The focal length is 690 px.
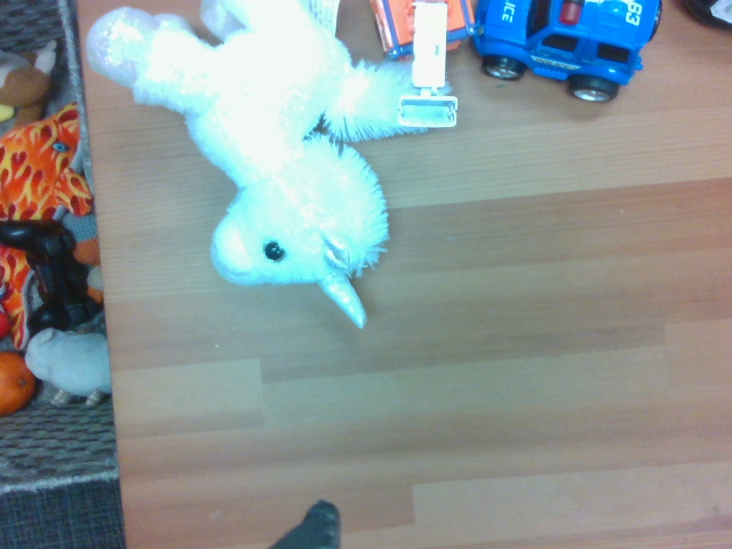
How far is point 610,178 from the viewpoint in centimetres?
44.4

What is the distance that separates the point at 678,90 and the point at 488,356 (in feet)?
0.68

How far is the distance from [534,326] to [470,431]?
7.9cm

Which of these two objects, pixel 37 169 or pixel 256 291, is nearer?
pixel 256 291

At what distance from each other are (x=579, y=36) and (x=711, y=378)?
0.23m

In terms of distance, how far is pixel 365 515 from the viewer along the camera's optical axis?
441 mm

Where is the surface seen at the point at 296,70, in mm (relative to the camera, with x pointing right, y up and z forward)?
(-40, 111, 390)

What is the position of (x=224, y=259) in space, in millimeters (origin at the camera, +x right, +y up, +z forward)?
(-82, 5, 398)

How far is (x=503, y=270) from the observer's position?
44.4 cm

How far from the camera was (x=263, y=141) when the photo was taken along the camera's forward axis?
388mm

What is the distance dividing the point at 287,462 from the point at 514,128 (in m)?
0.26

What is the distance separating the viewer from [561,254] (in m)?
0.44

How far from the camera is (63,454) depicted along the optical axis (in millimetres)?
641

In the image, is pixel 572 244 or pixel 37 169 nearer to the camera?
pixel 572 244

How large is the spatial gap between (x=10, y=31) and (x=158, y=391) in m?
0.62

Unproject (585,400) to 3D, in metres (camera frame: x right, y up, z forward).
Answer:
(0.138, -0.085, 0.443)

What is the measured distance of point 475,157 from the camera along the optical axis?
445 millimetres

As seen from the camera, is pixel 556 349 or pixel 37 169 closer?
pixel 556 349

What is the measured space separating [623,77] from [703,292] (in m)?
0.14

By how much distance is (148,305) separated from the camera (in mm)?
444

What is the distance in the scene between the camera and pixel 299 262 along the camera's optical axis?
0.40 m
